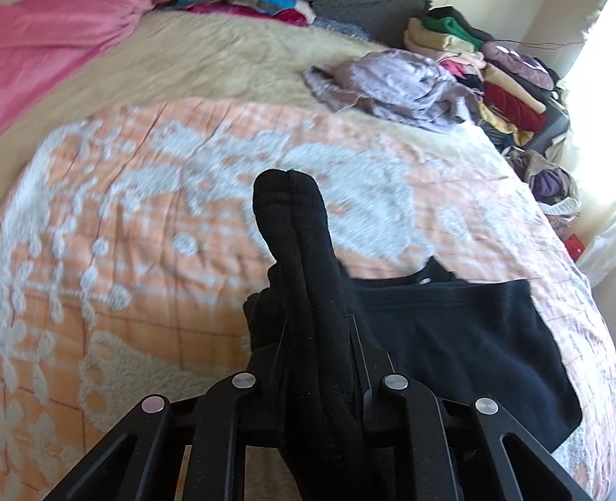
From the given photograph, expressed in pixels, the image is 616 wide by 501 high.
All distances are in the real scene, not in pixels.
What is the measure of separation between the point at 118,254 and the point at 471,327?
337mm

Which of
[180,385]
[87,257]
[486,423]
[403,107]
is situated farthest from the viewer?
[403,107]

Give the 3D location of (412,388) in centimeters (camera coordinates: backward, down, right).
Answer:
(-6.9, 3.6, 2.7)

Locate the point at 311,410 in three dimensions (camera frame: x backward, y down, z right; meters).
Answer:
(-0.072, 0.043, 0.001)

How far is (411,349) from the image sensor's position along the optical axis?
0.225 m

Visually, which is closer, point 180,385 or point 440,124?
point 180,385

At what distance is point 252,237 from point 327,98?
0.418 metres

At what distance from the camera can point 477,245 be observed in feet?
1.264

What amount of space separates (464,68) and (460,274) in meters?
1.467

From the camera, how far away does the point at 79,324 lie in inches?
6.66

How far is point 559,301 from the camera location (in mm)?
371

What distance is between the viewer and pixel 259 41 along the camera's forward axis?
77.0 centimetres

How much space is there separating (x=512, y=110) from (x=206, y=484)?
1916 millimetres

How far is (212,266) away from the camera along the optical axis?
0.241 metres

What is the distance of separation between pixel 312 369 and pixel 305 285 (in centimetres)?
2.7

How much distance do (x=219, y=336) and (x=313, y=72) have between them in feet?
2.096

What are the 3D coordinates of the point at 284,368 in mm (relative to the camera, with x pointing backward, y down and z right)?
(-82, 35, -7)

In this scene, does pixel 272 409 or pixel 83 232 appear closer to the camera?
pixel 272 409

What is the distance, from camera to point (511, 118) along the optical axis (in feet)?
4.290

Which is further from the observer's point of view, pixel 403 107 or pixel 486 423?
pixel 403 107

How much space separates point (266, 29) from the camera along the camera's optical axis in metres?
0.928

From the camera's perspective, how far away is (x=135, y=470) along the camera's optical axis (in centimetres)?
4.0

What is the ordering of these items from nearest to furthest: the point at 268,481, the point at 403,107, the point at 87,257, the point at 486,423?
the point at 486,423 < the point at 268,481 < the point at 87,257 < the point at 403,107
